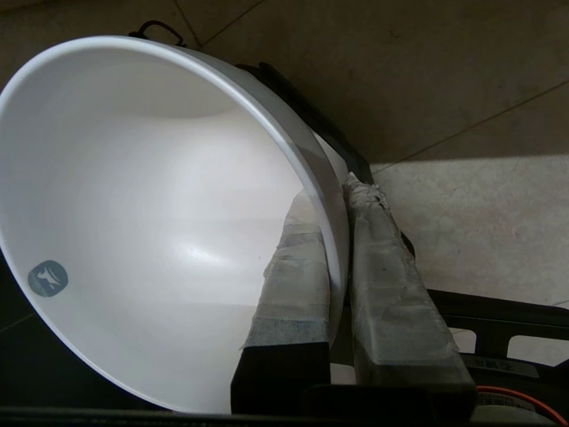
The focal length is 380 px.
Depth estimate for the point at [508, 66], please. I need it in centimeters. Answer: 53.0 centimeters.
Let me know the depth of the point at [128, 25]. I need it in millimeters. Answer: Around 694 millimeters.
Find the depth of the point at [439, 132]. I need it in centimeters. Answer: Looks like 59.0 centimeters.
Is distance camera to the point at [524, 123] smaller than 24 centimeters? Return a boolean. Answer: False
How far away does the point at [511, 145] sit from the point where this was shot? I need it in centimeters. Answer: It's about 56.1 centimeters away.
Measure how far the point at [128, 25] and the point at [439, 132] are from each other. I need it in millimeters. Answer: My estimate is 573 millimeters.
